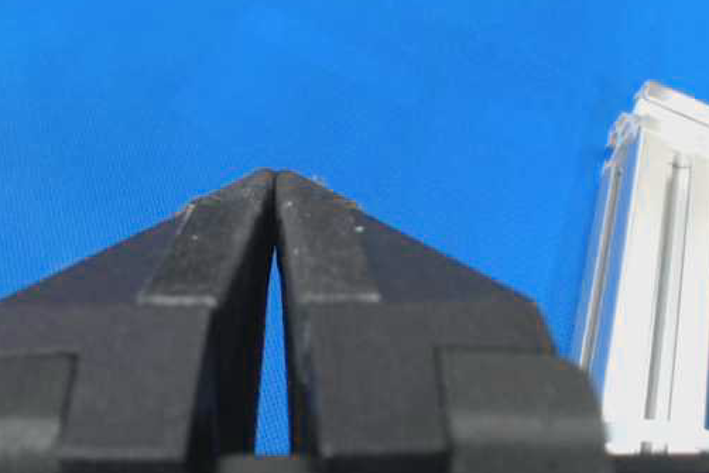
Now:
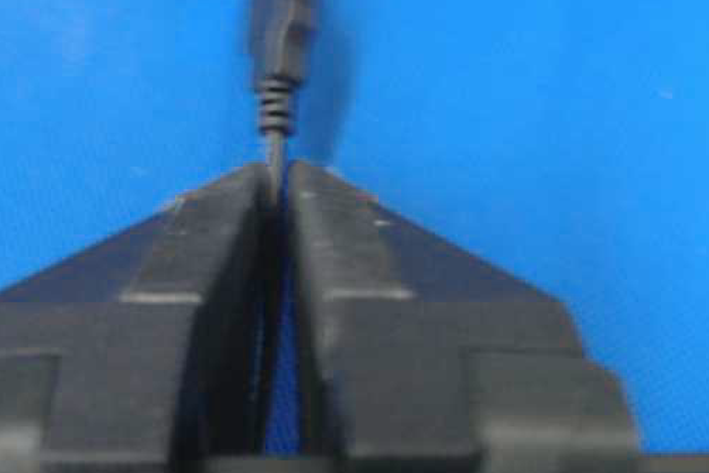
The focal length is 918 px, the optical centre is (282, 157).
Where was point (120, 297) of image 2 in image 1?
on the gripper
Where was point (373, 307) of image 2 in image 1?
on the gripper
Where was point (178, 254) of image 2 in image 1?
on the gripper
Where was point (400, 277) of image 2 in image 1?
on the gripper
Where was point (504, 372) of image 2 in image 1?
on the gripper
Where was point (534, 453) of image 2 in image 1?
on the gripper
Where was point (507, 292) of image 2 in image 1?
on the gripper
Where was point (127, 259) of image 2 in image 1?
on the gripper
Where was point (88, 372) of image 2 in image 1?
on the gripper
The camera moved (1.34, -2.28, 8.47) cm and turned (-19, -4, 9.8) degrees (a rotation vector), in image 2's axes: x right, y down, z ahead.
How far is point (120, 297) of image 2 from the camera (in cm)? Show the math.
Same point in image 1: it moves with the camera, so can't triangulate
Depth ≈ 9.4 cm
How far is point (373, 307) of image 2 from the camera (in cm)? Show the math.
Same point in image 1: it moves with the camera, so can't triangulate
Depth ≈ 9.2 cm
